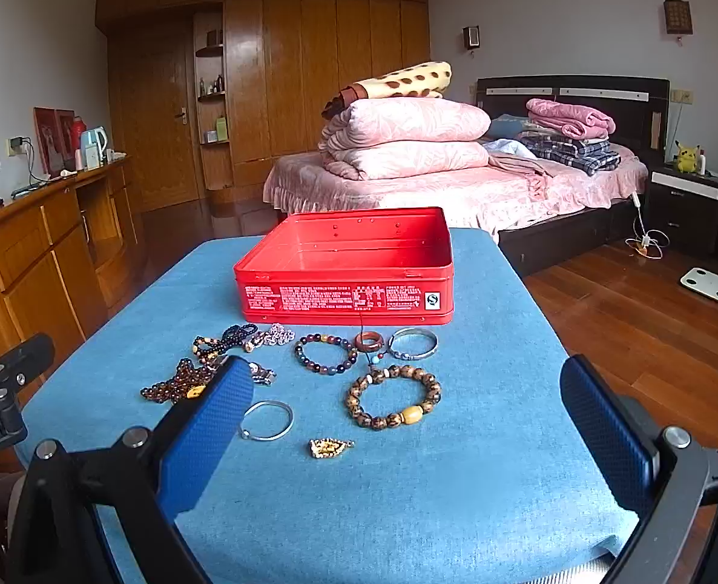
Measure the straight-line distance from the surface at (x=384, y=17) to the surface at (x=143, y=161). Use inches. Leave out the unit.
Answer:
119.5
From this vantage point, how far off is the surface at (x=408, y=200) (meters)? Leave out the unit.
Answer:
1.195
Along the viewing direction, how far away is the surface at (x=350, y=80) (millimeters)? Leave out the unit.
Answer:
3393
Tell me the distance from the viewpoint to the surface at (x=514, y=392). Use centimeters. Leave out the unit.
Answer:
28.6
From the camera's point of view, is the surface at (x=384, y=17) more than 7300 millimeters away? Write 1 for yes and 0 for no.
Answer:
0
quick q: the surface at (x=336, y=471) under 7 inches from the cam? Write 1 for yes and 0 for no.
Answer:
0
